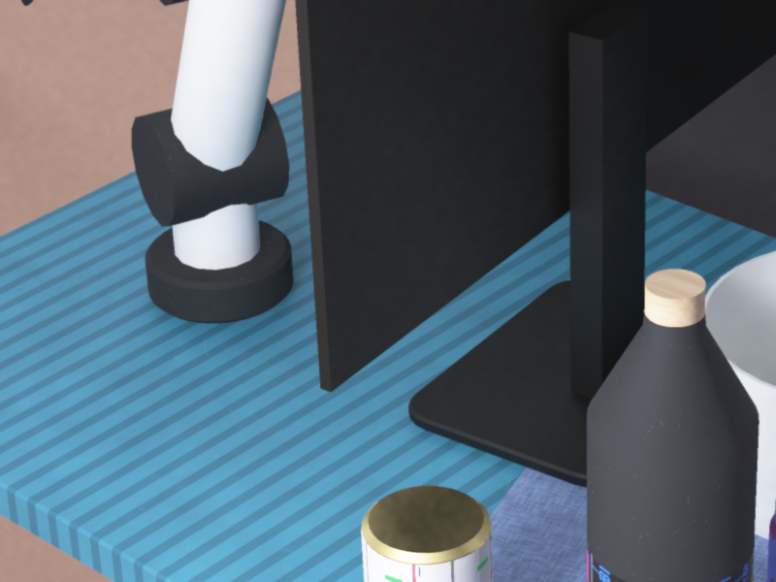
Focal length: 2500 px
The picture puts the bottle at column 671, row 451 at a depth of 1.2 m.
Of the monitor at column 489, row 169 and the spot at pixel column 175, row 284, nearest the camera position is the monitor at column 489, row 169.
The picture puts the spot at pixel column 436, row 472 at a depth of 1.7 m.
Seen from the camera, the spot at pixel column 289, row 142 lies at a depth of 2.1 m.
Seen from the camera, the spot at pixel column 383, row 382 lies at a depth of 1.8 m.
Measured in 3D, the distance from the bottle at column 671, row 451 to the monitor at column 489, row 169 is 0.3 m.
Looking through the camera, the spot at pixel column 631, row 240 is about 1.7 m away.
